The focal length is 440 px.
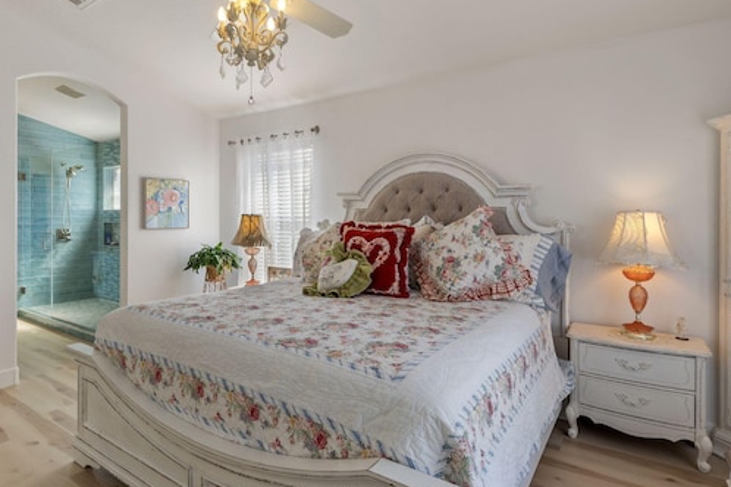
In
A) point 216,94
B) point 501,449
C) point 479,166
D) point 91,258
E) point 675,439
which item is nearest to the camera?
point 501,449

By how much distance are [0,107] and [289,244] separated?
246 centimetres

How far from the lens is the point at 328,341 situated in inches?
61.2

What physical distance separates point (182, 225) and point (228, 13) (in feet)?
9.83

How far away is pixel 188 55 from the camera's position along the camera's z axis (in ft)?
11.1

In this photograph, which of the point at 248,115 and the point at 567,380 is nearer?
the point at 567,380

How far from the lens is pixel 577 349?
256 cm

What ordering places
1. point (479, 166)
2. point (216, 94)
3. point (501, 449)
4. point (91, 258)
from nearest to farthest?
point (501, 449)
point (479, 166)
point (216, 94)
point (91, 258)

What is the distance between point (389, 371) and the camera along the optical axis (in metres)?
1.29

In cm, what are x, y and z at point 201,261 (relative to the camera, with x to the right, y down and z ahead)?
(-161, 18, 419)

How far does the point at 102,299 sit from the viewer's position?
599 centimetres

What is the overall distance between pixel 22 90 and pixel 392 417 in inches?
211

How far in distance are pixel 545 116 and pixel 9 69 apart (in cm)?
383

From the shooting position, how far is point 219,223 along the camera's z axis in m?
4.69

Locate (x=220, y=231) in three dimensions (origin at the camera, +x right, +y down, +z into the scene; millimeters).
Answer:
(-1586, -139, 4668)

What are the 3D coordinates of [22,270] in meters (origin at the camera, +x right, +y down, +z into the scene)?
(-4.43, 0.35, 5.33)

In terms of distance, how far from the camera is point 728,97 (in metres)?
2.46

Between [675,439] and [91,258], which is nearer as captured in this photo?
[675,439]

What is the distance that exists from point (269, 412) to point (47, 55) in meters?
3.49

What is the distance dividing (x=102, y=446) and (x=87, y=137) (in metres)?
5.42

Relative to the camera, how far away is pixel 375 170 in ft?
11.7

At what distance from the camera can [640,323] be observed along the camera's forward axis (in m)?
2.57

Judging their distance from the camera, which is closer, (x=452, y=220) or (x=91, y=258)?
(x=452, y=220)
